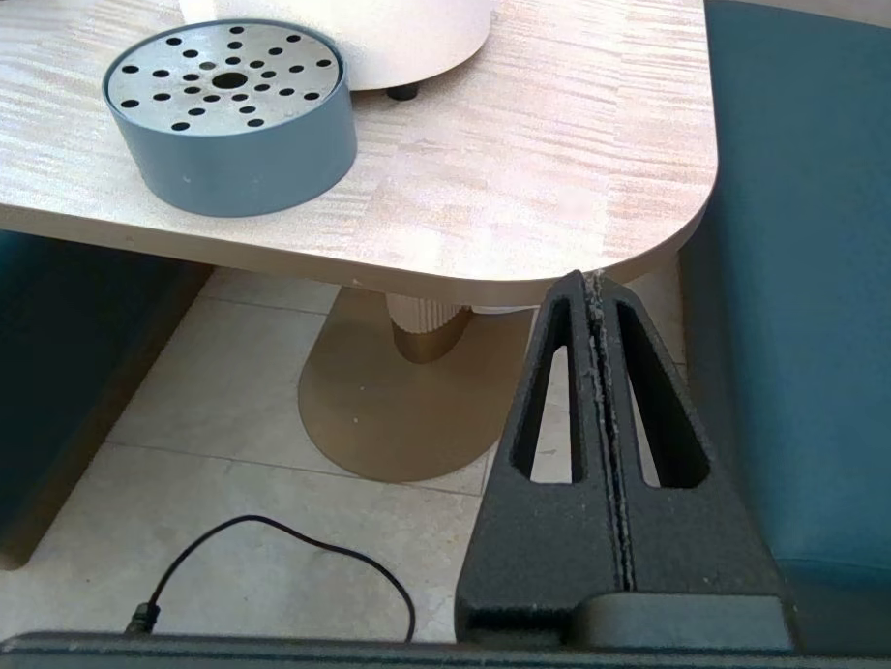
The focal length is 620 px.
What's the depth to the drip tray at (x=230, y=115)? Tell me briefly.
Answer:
From the viewpoint of this photo, the drip tray at (x=230, y=115) is 0.305 meters away.
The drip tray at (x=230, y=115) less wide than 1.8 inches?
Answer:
no
